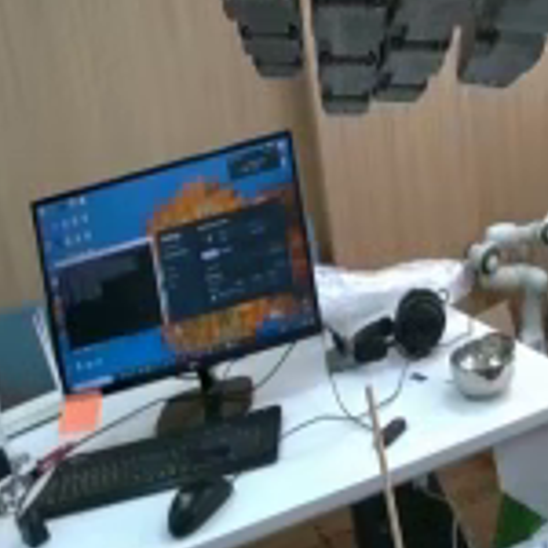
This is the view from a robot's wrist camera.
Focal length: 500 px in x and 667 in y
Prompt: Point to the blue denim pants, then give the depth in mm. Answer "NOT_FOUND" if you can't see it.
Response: NOT_FOUND

